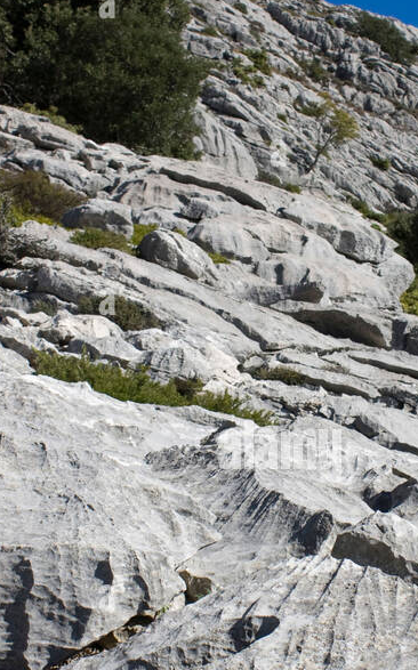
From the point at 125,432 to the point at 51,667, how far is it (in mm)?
4164

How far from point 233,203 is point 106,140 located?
12734mm

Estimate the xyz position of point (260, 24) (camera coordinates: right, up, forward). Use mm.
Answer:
(3906, 22225, 82951)

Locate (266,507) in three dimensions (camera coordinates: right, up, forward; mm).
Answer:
(528, -1585, 9884)

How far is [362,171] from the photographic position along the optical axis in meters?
63.3

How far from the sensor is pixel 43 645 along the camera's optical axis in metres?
8.06

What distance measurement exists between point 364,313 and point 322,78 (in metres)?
59.9

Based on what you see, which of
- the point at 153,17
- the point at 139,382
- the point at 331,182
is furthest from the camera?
the point at 331,182

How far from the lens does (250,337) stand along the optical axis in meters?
20.0

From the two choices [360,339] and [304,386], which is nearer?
[304,386]

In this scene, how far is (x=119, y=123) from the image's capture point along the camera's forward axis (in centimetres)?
4230

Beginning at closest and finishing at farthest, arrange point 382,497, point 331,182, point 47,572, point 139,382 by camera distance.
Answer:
1. point 47,572
2. point 382,497
3. point 139,382
4. point 331,182

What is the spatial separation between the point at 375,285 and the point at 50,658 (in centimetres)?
2007

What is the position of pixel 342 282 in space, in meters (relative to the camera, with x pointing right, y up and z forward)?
(3.18, 1.23, 26.16)

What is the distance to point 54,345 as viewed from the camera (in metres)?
16.2

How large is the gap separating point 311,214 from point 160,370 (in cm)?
1676

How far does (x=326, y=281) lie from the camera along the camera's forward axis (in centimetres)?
2566

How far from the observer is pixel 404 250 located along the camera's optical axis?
4674cm

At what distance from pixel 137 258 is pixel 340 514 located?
1348 cm

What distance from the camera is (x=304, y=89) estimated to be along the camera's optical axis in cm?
7203

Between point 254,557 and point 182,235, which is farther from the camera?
point 182,235

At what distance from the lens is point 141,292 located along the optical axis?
65.2 feet

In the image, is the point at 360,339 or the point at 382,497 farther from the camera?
the point at 360,339
